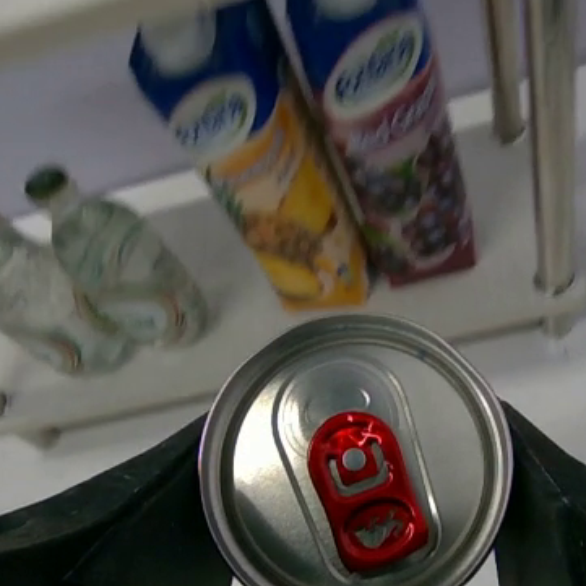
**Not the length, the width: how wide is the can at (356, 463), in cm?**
A gripper closing on the can at (356, 463) needs an opening of about 5.2 cm.

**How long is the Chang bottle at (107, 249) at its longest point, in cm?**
From one end to the other, the Chang bottle at (107, 249) is roughly 16.9 cm.

